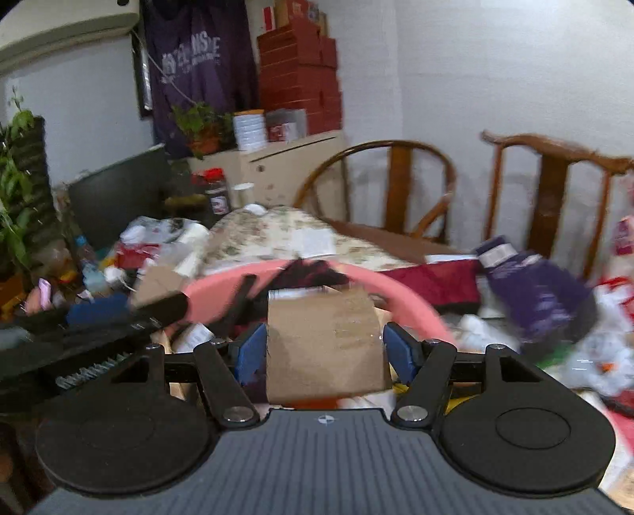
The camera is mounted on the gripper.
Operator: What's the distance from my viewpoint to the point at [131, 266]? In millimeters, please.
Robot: 566mm
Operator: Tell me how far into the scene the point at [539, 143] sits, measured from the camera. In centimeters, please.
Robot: 67.7cm
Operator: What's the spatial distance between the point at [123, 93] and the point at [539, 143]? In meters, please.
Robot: 1.833m
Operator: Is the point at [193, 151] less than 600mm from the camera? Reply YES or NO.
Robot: NO
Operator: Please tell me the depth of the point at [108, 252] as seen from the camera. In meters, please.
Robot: 0.897m
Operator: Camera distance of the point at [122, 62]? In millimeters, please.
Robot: 1019mm
